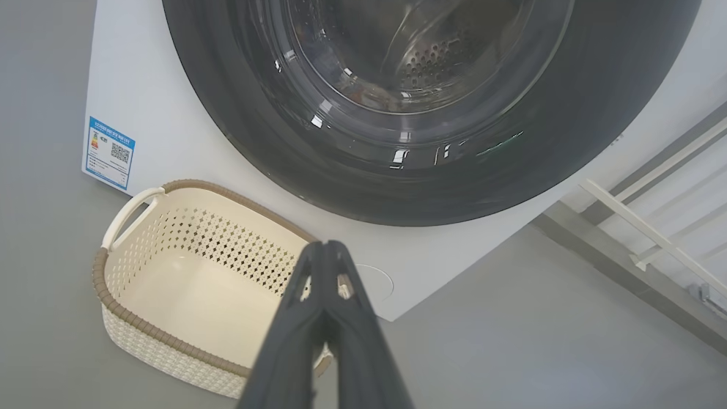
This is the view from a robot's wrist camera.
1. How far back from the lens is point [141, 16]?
Around 35.7 cm.
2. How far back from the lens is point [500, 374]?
Around 76.4 cm.
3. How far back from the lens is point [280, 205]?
Around 50.6 cm.
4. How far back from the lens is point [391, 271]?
Around 56.8 cm.
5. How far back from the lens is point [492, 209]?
Around 42.9 cm.
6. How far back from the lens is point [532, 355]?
Around 87.2 cm.
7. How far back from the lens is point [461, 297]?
Around 86.4 cm.
